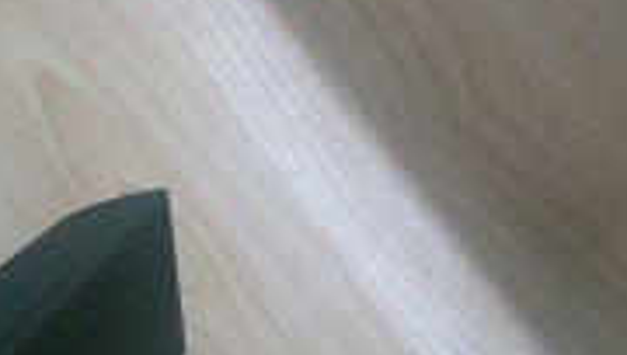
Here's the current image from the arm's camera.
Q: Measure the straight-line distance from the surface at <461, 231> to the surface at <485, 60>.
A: about 7.4 centimeters
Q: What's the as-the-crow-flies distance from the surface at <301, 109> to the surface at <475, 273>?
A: about 9.4 centimeters
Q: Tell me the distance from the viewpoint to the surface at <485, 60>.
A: about 30.4 centimeters
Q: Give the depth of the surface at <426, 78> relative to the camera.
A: about 30.3 centimeters
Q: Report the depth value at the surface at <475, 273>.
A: about 27.4 centimeters
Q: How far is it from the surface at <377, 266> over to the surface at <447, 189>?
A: about 4.0 centimeters
